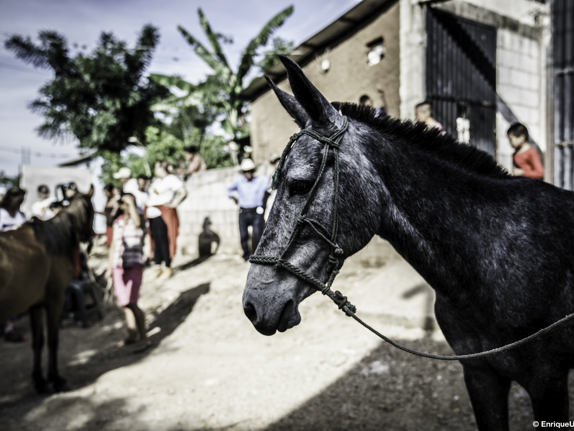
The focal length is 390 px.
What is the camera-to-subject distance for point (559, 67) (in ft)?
19.5

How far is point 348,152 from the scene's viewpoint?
1.59 meters

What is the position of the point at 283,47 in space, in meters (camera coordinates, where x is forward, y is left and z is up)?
(16.92, 0.15, 7.35)

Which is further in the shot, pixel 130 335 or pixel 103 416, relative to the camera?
pixel 130 335

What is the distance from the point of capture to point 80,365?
506cm

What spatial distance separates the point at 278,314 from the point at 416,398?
2.57 m

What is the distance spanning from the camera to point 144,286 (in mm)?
8008

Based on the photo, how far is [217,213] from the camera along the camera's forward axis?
31.2ft

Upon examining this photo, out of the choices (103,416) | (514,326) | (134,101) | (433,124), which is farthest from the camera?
(134,101)

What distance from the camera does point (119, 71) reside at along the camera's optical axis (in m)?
20.9

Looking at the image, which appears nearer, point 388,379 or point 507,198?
point 507,198

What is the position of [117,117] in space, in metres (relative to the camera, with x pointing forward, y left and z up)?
(21.09, 9.09, 5.25)

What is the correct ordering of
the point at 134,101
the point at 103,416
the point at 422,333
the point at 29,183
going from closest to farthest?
the point at 103,416 → the point at 422,333 → the point at 29,183 → the point at 134,101

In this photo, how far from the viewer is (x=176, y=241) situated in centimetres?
883

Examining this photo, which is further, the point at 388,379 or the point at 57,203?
the point at 57,203

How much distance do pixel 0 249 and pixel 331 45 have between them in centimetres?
855

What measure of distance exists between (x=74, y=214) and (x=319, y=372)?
379 cm

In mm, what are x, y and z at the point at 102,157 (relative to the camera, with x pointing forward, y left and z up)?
(21354, 10012, 3182)

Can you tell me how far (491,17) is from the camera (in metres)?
8.01

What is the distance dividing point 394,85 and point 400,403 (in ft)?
20.1

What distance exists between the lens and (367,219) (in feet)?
5.21

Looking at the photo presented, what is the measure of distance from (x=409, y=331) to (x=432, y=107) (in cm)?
410

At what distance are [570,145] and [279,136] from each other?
857cm
